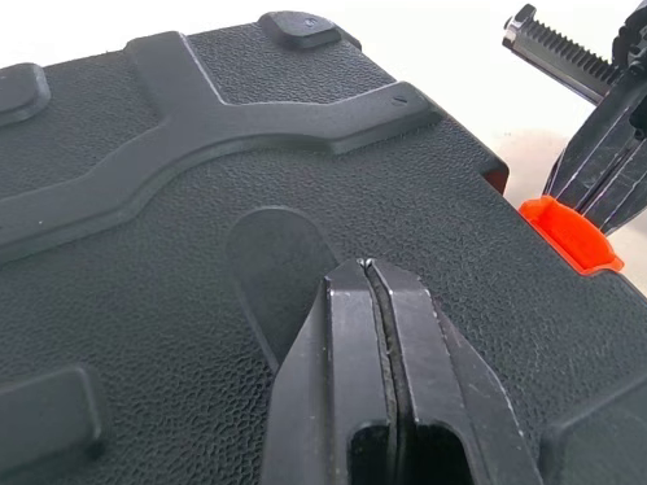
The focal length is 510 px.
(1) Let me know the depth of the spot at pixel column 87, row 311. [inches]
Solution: 4.1 inches.
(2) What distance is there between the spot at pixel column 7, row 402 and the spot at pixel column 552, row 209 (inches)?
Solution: 4.9 inches.
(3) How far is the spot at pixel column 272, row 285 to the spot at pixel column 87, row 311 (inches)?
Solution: 1.5 inches.
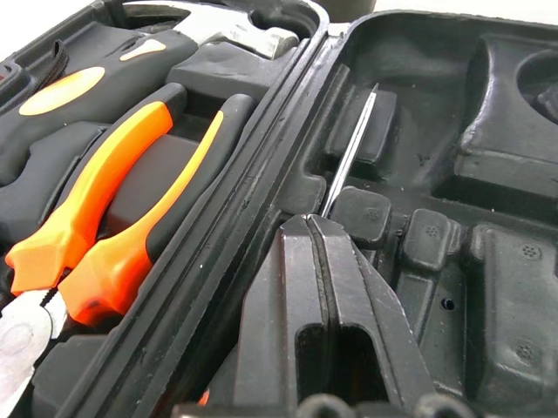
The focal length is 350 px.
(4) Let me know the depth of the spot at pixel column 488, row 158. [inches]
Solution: 4.6 inches.
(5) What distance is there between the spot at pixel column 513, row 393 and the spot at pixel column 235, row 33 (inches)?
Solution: 7.0 inches.
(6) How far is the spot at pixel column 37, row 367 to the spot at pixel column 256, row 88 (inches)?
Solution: 4.7 inches.
